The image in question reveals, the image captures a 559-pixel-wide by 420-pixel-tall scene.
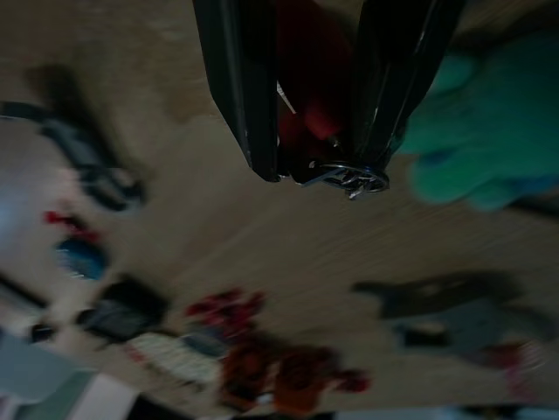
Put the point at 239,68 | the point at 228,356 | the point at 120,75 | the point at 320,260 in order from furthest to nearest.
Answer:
1. the point at 228,356
2. the point at 320,260
3. the point at 120,75
4. the point at 239,68

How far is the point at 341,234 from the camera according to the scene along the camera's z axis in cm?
30.8

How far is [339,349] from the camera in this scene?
0.464 meters

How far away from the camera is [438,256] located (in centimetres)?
30.2

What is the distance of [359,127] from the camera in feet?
0.265

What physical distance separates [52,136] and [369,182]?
0.269 meters

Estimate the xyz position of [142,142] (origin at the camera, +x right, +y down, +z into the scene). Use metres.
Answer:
(-0.107, -0.050, 0.276)

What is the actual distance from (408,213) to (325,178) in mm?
205

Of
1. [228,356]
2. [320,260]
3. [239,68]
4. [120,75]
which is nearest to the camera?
[239,68]

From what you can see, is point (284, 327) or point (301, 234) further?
point (284, 327)

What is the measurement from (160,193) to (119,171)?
3.8cm

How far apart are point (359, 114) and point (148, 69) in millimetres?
196

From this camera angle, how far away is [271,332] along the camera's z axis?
467 millimetres

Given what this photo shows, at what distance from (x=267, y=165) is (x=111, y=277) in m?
0.438

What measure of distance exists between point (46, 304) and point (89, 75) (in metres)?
0.490

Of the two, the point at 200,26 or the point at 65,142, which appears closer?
the point at 200,26

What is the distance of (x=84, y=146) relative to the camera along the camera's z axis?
0.907 feet

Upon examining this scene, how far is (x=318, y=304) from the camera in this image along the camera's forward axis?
397 millimetres

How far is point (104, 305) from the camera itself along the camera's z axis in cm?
44.2

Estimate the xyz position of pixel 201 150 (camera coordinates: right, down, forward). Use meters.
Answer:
(-0.060, -0.042, 0.272)

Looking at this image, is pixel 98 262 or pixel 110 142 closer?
pixel 110 142

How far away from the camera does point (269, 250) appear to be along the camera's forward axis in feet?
1.139

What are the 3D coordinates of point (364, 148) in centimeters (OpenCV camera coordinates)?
(2.0, -1.3, 8.3)
